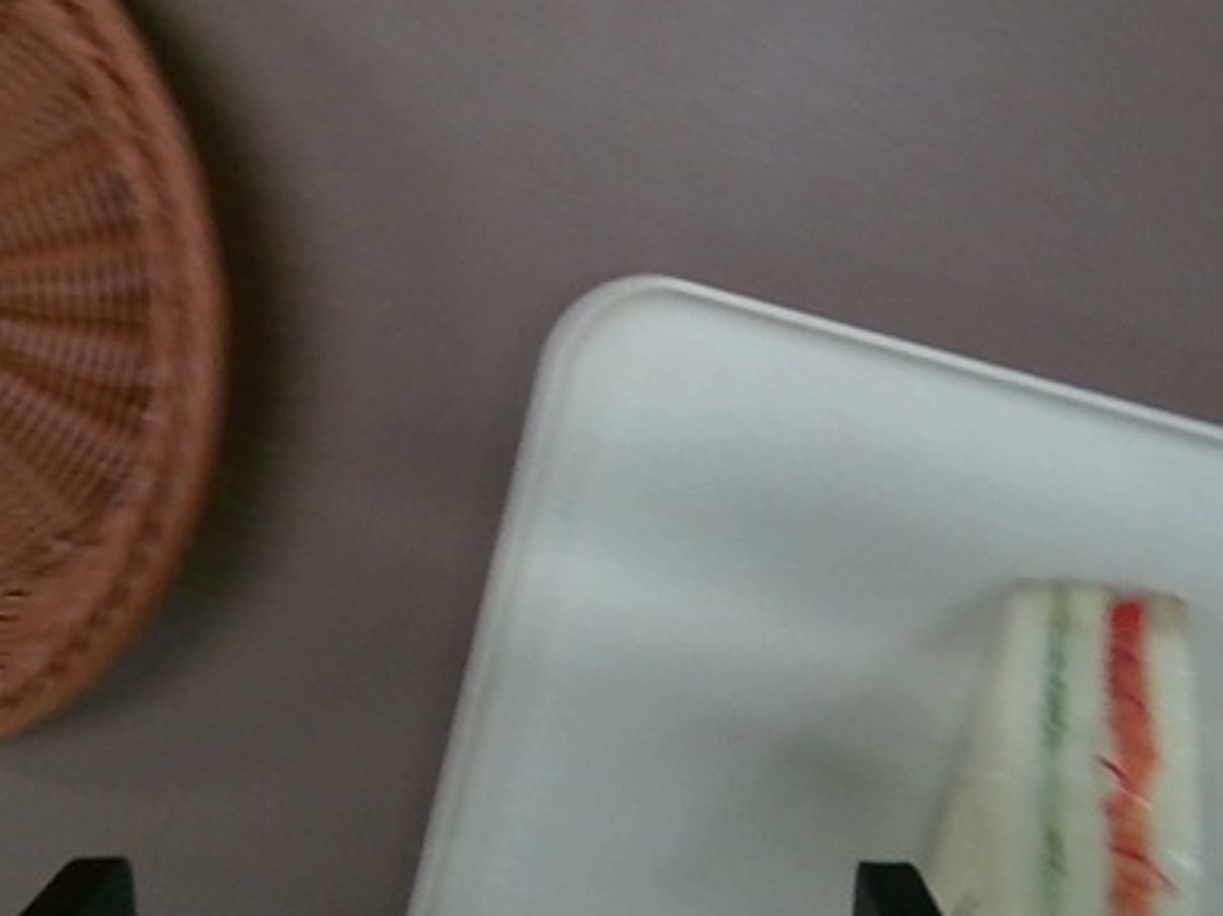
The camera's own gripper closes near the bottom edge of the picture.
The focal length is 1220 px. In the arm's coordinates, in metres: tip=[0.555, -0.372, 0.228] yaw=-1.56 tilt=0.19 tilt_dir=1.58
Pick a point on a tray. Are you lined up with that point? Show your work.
Tray: pixel (779, 516)
Going straight down, the gripper lands at: (687, 538)
Offset right in the image ≈ 0.028 m
Offset up in the image ≈ 0.008 m
Image right, in the arm's axes = (cos(yaw), sin(yaw)) = (cos(-1.56), sin(-1.56)) = (0.011, -1.000)
Image up, in the arm's axes = (-sin(yaw), cos(yaw)) = (1.000, 0.011)
Move = offset right × image right + offset up × image up = 0.028 × (0.011, -1.000) + 0.008 × (1.000, 0.011) = (0.008, -0.028) m
New position = tip + move = (0.555, -0.372) + (0.008, -0.028) = (0.563, -0.400) m
Length of the move = √(0.008² + (-0.028)²) = 0.029 m
Lined up (within 0.02 m)? 0.029 ≥ 0.02, so no
